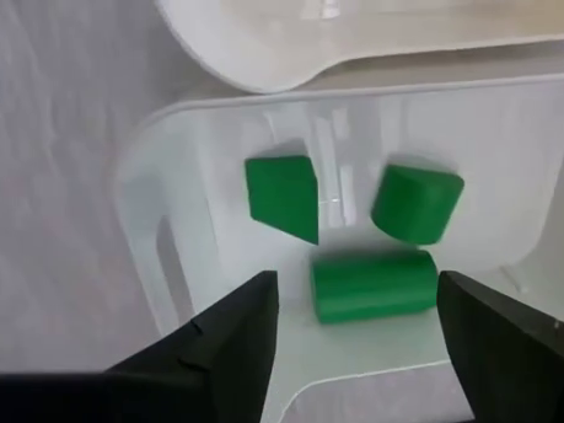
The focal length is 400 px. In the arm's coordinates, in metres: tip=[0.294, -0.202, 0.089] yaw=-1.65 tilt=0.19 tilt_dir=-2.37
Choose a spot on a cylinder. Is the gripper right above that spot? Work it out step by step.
Cylinder: pixel (374, 285)
Where the gripper would land: (317, 182)
Offset right in the picture ≈ 0.027 m
Offset up in the picture ≈ -0.055 m
Picture right, in the arm's axes = (cos(yaw), sin(yaw)) = (cos(-1.65), sin(-1.65)) = (-0.079, -0.997)
Picture up, in the arm's axes = (-sin(yaw), cos(yaw)) = (0.997, -0.079)
Move = offset right × picture right + offset up × picture up = 0.027 × (-0.079, -0.997) + (-0.055) × (0.997, -0.079) = (-0.057, -0.023) m
Target = tip + move = (0.294, -0.202) + (-0.057, -0.023) = (0.237, -0.225) m
Length of the move = √((-0.057)² + (-0.023)²) = 0.061 m
Lined up (within 0.02 m)? 0.061 ≥ 0.02, so no
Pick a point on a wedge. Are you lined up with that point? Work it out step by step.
Wedge: pixel (283, 198)
Where the gripper would land: (317, 182)
Offset right in the picture ≈ -0.016 m
Offset up in the picture ≈ -0.008 m
Picture right, in the arm's axes = (cos(yaw), sin(yaw)) = (cos(-1.65), sin(-1.65)) = (-0.079, -0.997)
Picture up, in the arm's axes = (-sin(yaw), cos(yaw)) = (0.997, -0.079)
Move = offset right × picture right + offset up × picture up = -0.016 × (-0.079, -0.997) + (-0.008) × (0.997, -0.079) = (-0.007, 0.017) m
Target = tip + move = (0.294, -0.202) + (-0.007, 0.017) = (0.287, -0.185) m
Length of the move = √((-0.007)² + 0.017²) = 0.018 m
Lined up (within 0.02 m)? 0.018 < 0.02, so yes
